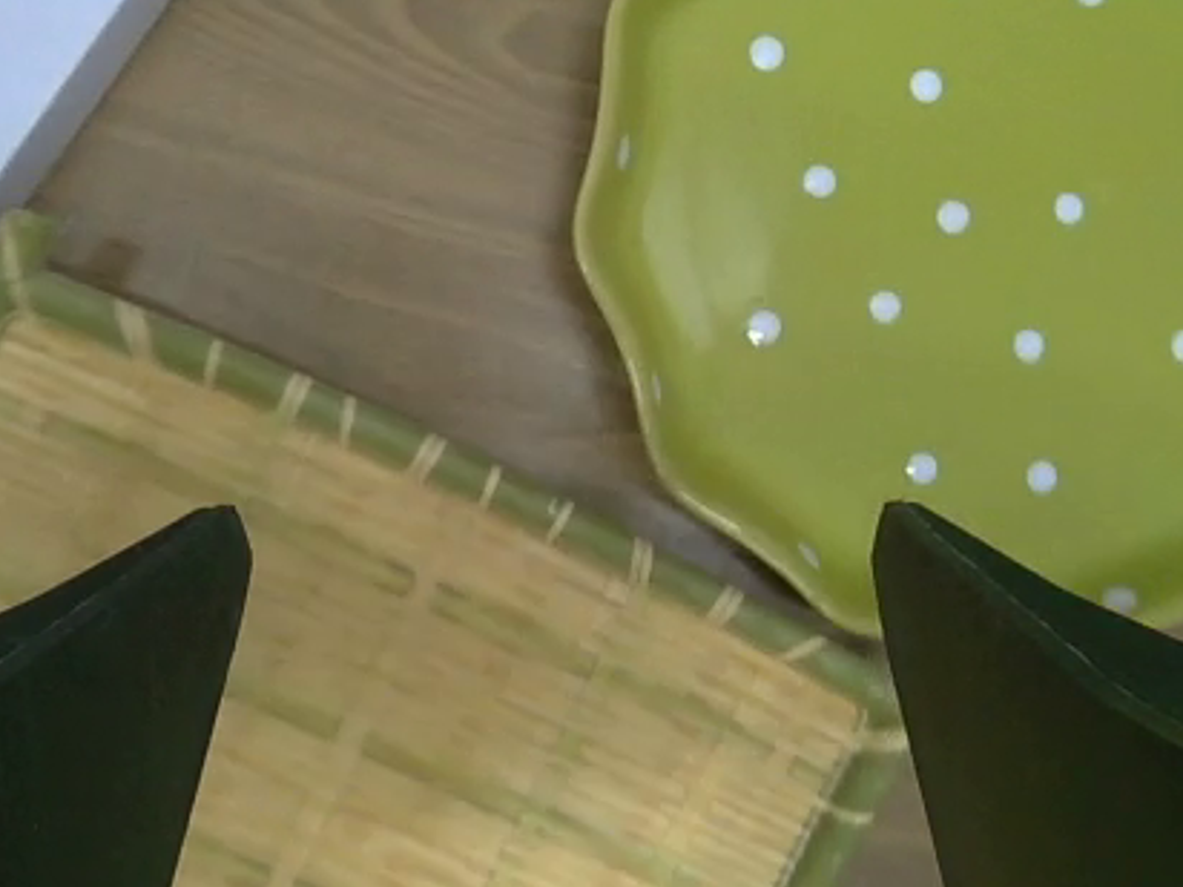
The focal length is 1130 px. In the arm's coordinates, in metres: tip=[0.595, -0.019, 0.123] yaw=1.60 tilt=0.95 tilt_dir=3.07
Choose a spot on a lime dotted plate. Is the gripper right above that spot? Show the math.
Lime dotted plate: pixel (1003, 202)
Spot straight below the gripper: (509, 504)
Gap right in the picture ~ 0.112 m
Gap up in the picture ~ 0.067 m
Picture right, in the arm's axes = (cos(yaw), sin(yaw)) = (cos(1.60), sin(1.60)) = (-0.029, 1.000)
Picture up, in the arm's axes = (-sin(yaw), cos(yaw)) = (-1.000, -0.029)
Move = gap right * picture right + gap up * picture up = 0.112 * (-0.029, 1.000) + 0.067 * (-1.000, -0.029) = (-0.070, 0.110) m
Target = tip + move = (0.595, -0.019) + (-0.070, 0.110) = (0.525, 0.091) m
Length of the move = sqrt((-0.070)**2 + 0.110**2) = 0.130 m
Lined up (within 0.02 m)? 0.130 >= 0.02, so no
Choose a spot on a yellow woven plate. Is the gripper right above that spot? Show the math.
Yellow woven plate: pixel (538, 799)
Spot straight below the gripper: (509, 504)
Gap right in the picture ~ 0.006 m
Gap up in the picture ~ -0.063 m
Picture right, in the arm's axes = (cos(yaw), sin(yaw)) = (cos(1.60), sin(1.60)) = (-0.029, 1.000)
Picture up, in the arm's axes = (-sin(yaw), cos(yaw)) = (-1.000, -0.029)
Move = gap right * picture right + gap up * picture up = 0.006 * (-0.029, 1.000) + (-0.063) * (-1.000, -0.029) = (0.063, 0.008) m
Target = tip + move = (0.595, -0.019) + (0.063, 0.008) = (0.658, -0.011) m
Length of the move = sqrt(0.063**2 + 0.008**2) = 0.064 m
Lined up (within 0.02 m)? 0.064 >= 0.02, so no
